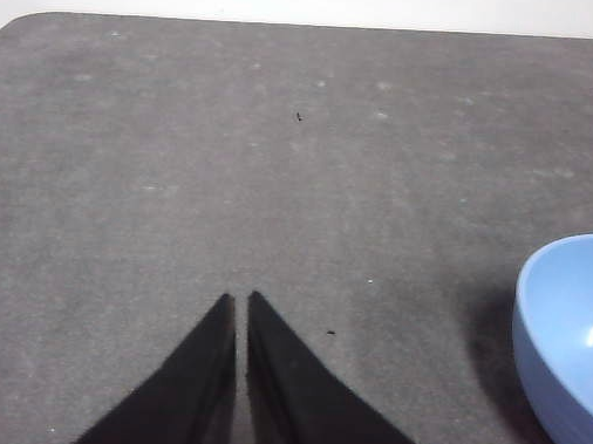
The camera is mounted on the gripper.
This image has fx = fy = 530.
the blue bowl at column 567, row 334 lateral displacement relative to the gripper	right 15.8 centimetres
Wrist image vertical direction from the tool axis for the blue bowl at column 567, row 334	down
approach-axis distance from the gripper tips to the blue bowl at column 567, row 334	11.3 centimetres
